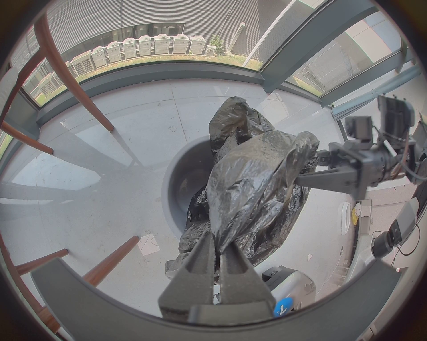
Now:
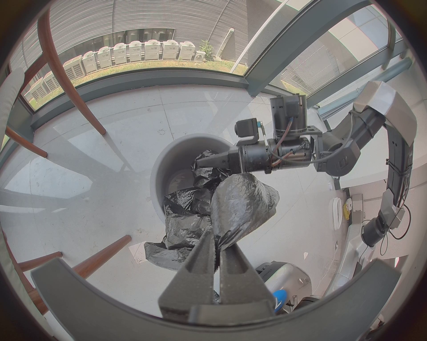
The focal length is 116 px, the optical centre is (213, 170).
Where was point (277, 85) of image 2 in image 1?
[292, 82]
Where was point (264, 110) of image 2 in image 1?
[278, 107]
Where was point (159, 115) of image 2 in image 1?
[170, 110]
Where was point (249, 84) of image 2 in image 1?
[264, 80]
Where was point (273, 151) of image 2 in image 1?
moved
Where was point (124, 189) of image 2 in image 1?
[132, 189]
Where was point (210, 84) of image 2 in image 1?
[223, 79]
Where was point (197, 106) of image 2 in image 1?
[210, 101]
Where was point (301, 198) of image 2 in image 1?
[312, 201]
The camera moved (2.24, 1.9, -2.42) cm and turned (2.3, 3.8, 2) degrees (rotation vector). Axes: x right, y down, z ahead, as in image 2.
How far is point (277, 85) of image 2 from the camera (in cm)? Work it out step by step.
In image 1: (292, 82)
Lens distortion: too large to triangulate
Depth: about 94.4 cm
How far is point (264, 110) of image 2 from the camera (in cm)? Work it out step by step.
In image 1: (278, 107)
Lens distortion: too large to triangulate
Depth: about 81.0 cm
